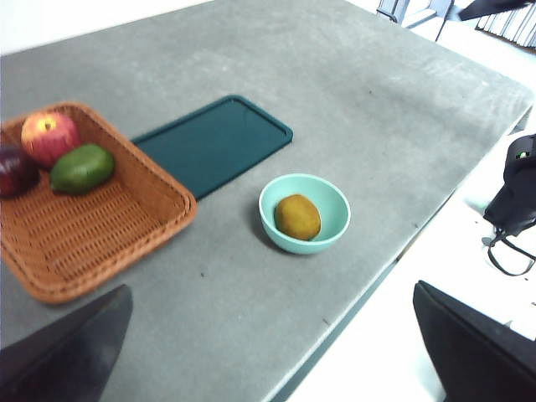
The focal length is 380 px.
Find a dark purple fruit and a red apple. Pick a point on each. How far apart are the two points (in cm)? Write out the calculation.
Dark purple fruit: pixel (15, 170), depth ≈ 47.0 cm
Red apple: pixel (49, 136), depth ≈ 49.0 cm
Offset in the image plane ≈ 5.4 cm
Depth offset = 49.0 - 47.0 = 2.0 cm
Distance = √(offset in the image plane² + depth offset²) = √(5.4² + 2.0²) = 5.8 cm
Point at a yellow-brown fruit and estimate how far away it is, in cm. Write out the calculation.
Location: (297, 216)
Edge pixels: (280, 201), (315, 236)
Span in the image = √((315 - 280)² + (236 - 201)²) = 49 px
Actual span ≈ 6.6 cm
Depth = focal length · actual span / span in the image = 380 · 6.6 / 49 = 51.2 cm
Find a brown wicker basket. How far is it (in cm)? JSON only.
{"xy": [93, 227], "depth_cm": 48.4}
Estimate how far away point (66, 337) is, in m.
0.090
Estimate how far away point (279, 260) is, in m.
0.499
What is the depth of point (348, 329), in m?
0.446
